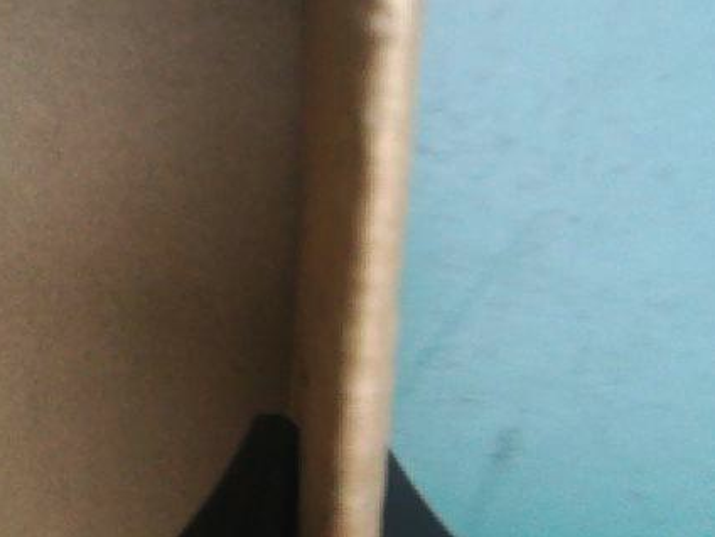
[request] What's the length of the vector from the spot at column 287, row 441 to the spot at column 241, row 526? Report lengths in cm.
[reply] approx. 2 cm
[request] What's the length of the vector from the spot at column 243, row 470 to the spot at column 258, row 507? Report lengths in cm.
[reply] approx. 1 cm
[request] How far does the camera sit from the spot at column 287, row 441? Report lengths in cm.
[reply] approx. 11 cm
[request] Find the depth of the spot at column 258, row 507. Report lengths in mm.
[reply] approx. 91 mm
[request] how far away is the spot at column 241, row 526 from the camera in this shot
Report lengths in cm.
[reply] approx. 9 cm
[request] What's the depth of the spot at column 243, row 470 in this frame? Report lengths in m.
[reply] approx. 0.10 m
